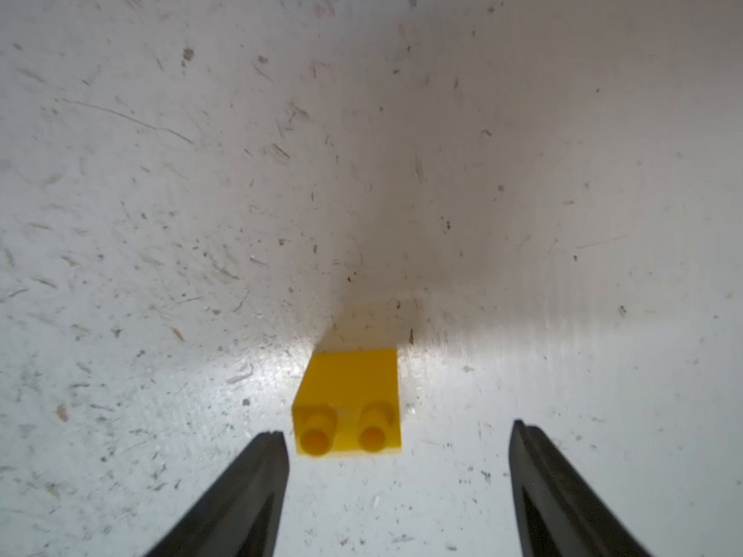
To grasp the loose brick at (347, 403), what opening width is needed in m? Leave out the unit.
0.032

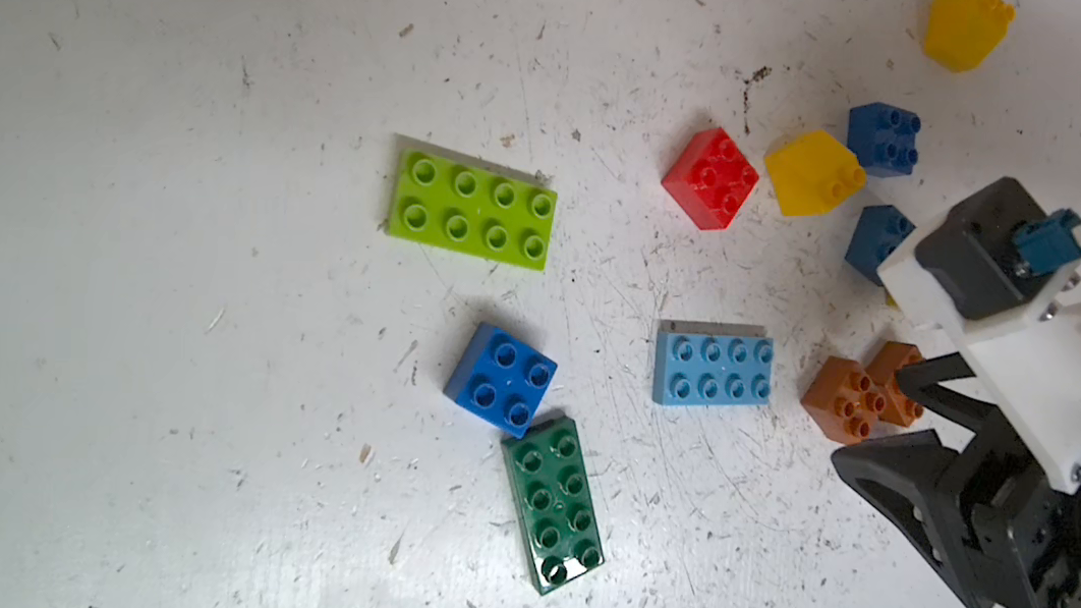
To grasp the lime brick at (473, 208), what opening width is needed in m? Leave out the unit.
0.032

